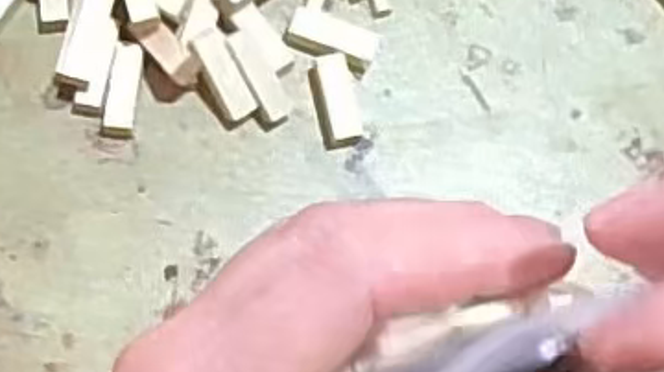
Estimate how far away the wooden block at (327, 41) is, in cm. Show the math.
Endpoints: (288, 23), (377, 54)
Physical size ≈ 2.6 cm
Size in pixels = √((377 - 288)² + (54 - 23)²) = 94 px
Focal length ≈ 1030 px
Depth = focal length · physical size / size in pixels = 1030 · 2.6 / 94 = 28.5 cm
